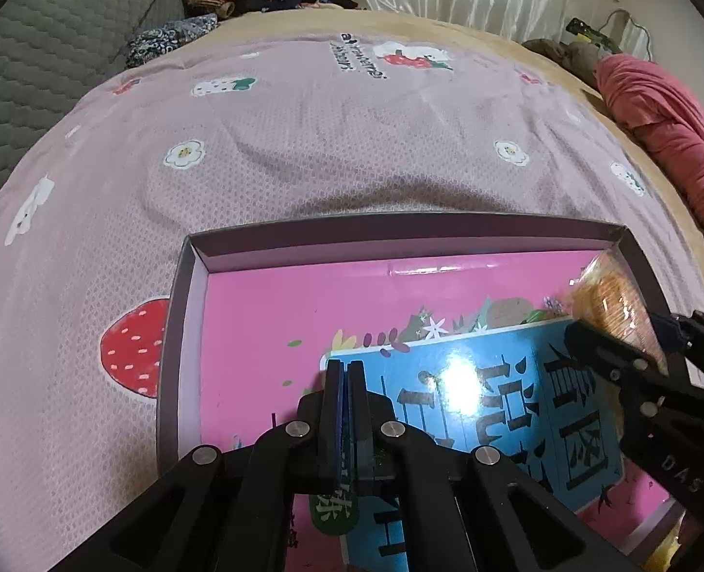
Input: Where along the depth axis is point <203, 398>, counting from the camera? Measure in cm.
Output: ~11.7 centimeters
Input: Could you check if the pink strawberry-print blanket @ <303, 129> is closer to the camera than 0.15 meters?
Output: nope
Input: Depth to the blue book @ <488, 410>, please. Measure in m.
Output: ~0.122 meters
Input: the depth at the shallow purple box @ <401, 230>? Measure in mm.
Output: ~149 millimeters
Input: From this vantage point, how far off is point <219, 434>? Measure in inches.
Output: ~4.3 inches
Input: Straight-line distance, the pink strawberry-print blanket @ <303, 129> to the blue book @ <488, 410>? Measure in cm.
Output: ~22.5 centimeters
